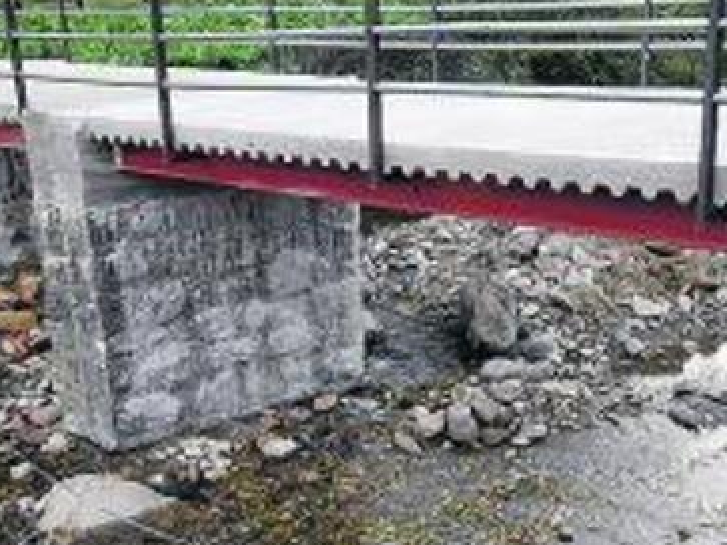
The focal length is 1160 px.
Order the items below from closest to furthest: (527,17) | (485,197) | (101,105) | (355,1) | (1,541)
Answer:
1. (485,197)
2. (1,541)
3. (101,105)
4. (527,17)
5. (355,1)

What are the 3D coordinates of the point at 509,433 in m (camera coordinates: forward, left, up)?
(10.75, -1.35, -1.48)

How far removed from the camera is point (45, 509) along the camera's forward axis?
9.63 metres

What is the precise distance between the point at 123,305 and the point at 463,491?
3342 millimetres

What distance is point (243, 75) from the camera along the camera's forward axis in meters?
11.8

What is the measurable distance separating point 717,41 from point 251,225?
5.95 m

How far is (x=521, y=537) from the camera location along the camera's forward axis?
9164 mm

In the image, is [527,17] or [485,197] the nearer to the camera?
[485,197]

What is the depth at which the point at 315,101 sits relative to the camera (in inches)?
406

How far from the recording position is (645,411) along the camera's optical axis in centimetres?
1121

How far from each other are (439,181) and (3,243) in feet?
31.9

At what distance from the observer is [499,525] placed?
9328mm

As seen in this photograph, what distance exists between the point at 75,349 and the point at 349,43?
414 centimetres

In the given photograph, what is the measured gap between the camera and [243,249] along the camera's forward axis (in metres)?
10.7

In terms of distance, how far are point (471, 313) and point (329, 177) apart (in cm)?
483

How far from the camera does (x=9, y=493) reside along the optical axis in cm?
1011

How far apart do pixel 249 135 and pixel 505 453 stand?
3.89 meters

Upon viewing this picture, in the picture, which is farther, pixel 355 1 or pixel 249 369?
pixel 355 1

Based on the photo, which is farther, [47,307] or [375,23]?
[47,307]

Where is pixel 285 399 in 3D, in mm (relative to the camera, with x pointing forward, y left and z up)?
(11310, 757, -1228)

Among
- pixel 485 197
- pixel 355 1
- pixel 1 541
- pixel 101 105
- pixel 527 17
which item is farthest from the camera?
pixel 355 1

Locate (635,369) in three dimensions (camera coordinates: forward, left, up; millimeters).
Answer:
(12193, -2858, -1015)

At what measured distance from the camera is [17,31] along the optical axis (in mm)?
10669
